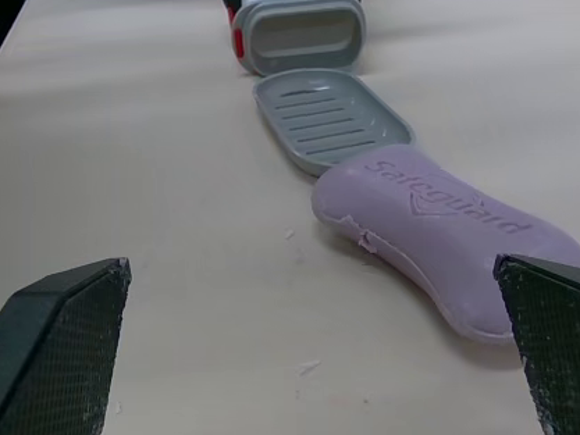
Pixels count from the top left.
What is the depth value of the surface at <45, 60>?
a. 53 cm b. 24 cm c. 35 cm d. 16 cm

c

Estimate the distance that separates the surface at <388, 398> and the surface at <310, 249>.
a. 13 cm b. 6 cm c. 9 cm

b

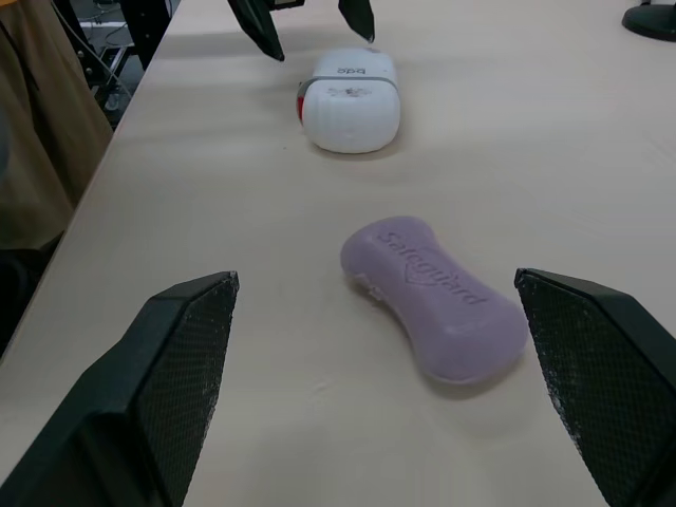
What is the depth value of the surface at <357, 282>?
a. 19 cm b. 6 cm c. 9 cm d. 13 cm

a

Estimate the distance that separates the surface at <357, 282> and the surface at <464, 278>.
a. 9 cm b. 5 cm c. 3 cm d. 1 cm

b

